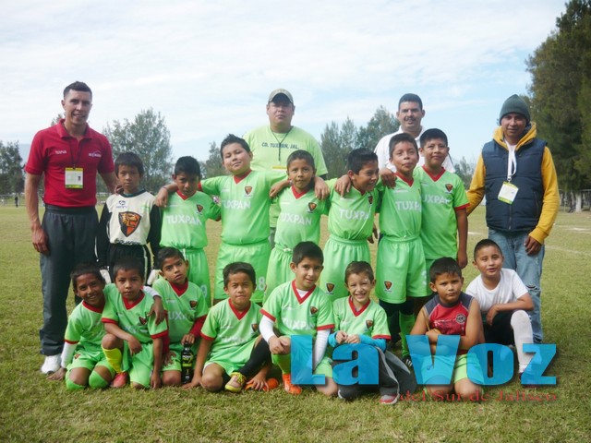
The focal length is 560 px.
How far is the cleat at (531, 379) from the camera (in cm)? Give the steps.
Endpoints: (519, 378), (543, 378)
Physical size ~ 12.9 cm
Apparent size = 543 - 519 = 24 px
Depth = focal length * physical size / apparent size = 560 * 12.9 / 24 = 301.0 cm
